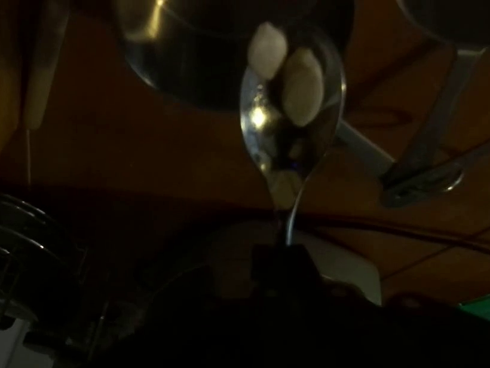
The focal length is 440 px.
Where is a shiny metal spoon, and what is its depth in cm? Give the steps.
Position in the image: (287, 148)
Edges: (240, 117), (329, 146)
Span in pixels = sqrt((329 - 240)^2 + (146 - 117)^2) = 94 px
Physical span ≈ 3.1 cm
Distance from the camera = focal length * physical span / span in pixels = 440 * 3.1 / 94 = 14.5 cm
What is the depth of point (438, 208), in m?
0.283
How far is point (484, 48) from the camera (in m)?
0.153
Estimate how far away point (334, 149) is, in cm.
25.8
